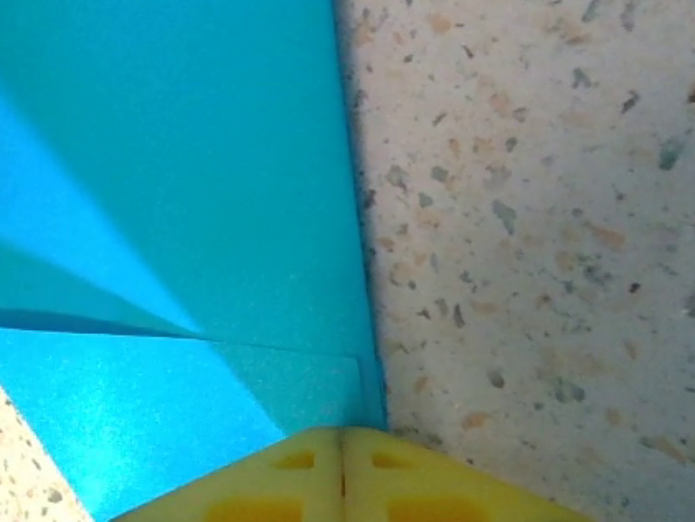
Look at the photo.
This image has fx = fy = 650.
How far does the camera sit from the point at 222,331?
104 millimetres or so.

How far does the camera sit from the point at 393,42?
84 millimetres or so.

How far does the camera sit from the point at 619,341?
76 millimetres or so.

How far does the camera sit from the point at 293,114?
91 millimetres or so.

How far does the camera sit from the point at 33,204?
123 millimetres or so.

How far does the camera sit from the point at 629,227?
74 millimetres or so.

